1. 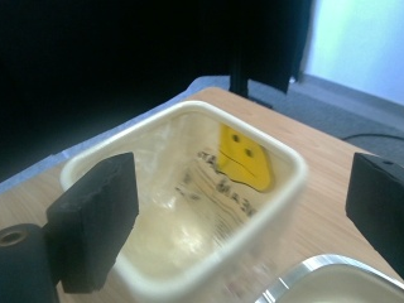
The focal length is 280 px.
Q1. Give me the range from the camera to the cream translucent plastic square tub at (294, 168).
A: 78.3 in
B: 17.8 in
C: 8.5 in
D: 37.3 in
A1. C

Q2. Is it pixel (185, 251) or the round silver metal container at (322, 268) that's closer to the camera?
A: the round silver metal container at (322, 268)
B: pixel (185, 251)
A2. A

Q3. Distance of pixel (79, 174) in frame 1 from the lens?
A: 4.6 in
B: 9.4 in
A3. B

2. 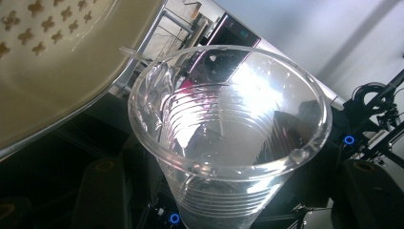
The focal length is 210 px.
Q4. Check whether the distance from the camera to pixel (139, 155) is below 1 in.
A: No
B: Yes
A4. A

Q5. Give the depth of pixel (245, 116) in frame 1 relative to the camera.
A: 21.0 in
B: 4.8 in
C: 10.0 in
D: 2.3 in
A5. A

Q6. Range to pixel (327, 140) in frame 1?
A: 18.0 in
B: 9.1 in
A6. A

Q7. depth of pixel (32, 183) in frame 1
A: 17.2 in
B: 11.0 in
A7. A

